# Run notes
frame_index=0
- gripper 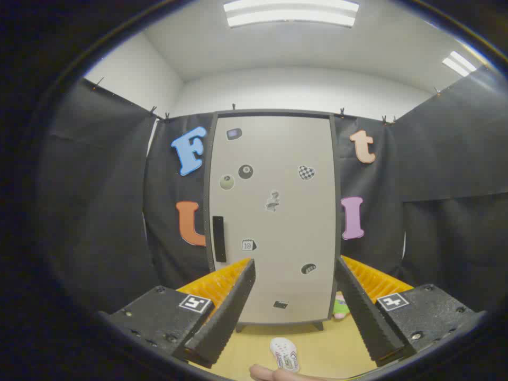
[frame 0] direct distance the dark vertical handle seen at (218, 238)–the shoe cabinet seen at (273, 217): 16 cm
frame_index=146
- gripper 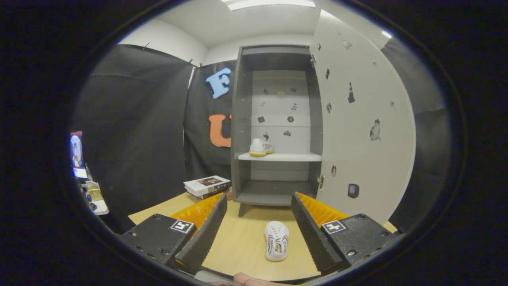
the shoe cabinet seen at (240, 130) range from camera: 56 cm
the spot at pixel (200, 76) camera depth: 105 cm
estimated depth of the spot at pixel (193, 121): 102 cm
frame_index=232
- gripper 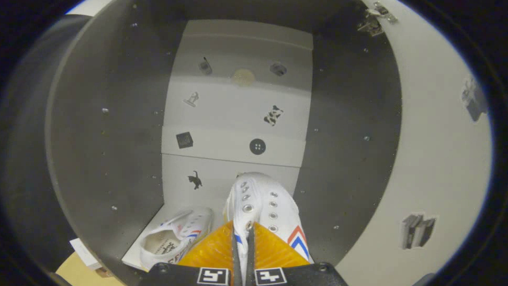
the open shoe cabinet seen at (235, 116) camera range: 37 cm
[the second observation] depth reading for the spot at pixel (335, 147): 34 cm
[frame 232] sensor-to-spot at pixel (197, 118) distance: 36 cm
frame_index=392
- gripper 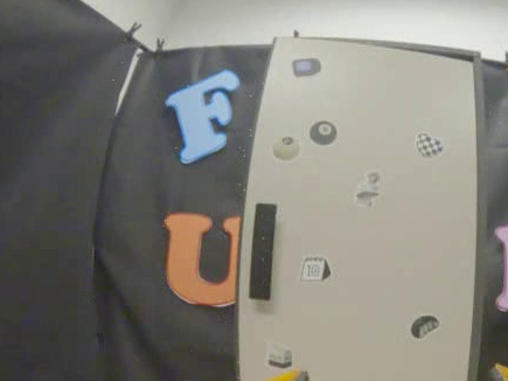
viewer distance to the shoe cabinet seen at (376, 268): 47 cm
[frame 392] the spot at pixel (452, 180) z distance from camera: 48 cm
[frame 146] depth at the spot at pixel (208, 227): 8 cm
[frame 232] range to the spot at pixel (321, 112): 33 cm
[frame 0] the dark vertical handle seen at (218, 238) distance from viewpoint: 44 cm
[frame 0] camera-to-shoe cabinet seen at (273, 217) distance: 44 cm
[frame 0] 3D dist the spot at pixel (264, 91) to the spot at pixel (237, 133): 122 cm
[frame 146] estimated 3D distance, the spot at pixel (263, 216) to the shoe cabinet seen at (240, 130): 48 cm
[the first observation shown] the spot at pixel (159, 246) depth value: 98 cm
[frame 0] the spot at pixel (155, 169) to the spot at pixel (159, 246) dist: 60 cm
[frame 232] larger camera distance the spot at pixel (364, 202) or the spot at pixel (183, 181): The spot at pixel (183, 181)
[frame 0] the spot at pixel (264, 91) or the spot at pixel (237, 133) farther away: The spot at pixel (264, 91)
